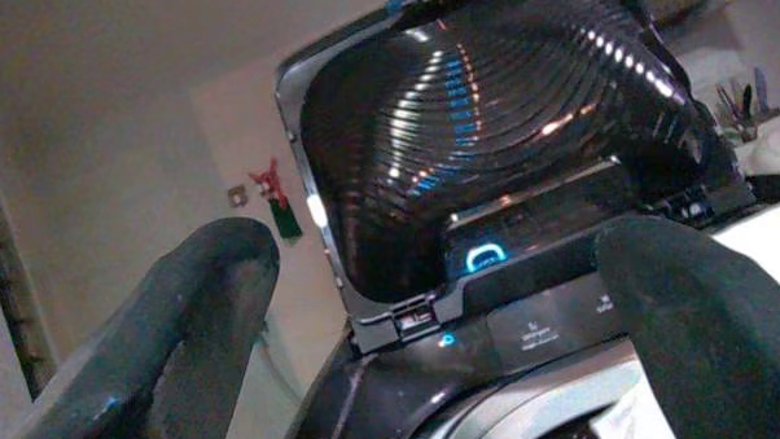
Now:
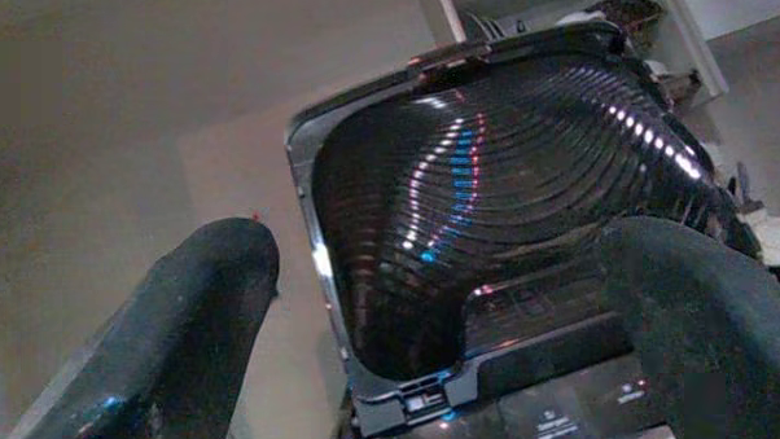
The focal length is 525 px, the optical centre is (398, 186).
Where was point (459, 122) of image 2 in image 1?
[437, 55]
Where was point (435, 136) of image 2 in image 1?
[414, 72]
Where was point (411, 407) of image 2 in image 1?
[403, 325]
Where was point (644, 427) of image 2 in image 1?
[622, 334]
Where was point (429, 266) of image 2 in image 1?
[411, 198]
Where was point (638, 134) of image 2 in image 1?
[607, 52]
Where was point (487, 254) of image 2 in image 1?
[468, 183]
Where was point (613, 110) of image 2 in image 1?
[583, 30]
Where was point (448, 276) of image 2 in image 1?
[431, 206]
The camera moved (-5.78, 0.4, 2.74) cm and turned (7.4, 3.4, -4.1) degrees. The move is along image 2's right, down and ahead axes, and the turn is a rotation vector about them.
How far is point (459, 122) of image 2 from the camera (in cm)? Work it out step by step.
Match in image 1: (437, 55)
Lens distortion: small
Without the rotation = (437, 55) rotated by (-7.4, -3.4, 4.1) degrees = (412, 127)
Disparity in x = 412 - 459 = -47 px
Pixels from centre = 412 - 398 = 14 px
Depth = (focal length * move right - pixels from centre * move ahead) / disparity = (525 * (-5.78) - 14 * 2.74) / (-47) = (-3034.5 - 38.36) / (-47) = -3072.86 / (-47) = 65.4 cm
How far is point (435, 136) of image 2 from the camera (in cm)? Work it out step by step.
Match in image 1: (414, 72)
Lens distortion: small
Without the rotation = (414, 72) rotated by (-7.4, -3.4, 4.1) degrees = (388, 142)
Disparity in x = 388 - 435 = -47 px
Pixels from centre = 388 - 398 = -10 px
Depth = (focal length * move right - pixels from centre * move ahead) / disparity = (525 * (-5.78) - (-10) * 2.74) / (-47) = (-3034.5 - (-27.4)) / (-47) = -3007.1 / (-47) = 64.0 cm
